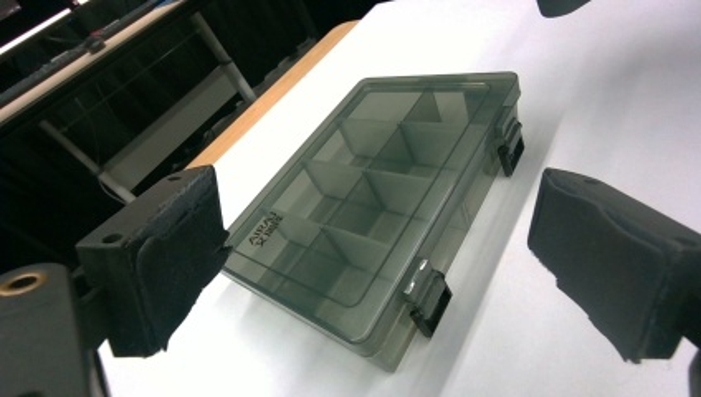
[request] how far away is point (622, 331) from the camera in this shot
I need it in centimeters. A rough figure will do. Just the number.
[reply] 7
[request] what is distance of the box seen at (376, 212) to the camera
I need it in centimeters. A rough figure will do. Just the number.
[reply] 25
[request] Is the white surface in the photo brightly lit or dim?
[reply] The white surface is brightly lit.
[request] distance from camera to point (339, 108), in centimeters? A rough figure will do. Just the number.
[reply] 30
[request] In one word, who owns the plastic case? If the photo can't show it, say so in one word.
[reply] Unknown
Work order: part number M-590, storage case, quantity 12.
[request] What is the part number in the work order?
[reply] The part number is M-590.
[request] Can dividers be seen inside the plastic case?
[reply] Yes, dividers can be seen through its lid.
[request] I want to know how far point (500, 330) is from the camera. I need it in centimeters. A rough figure will do. Just the number.
[reply] 18
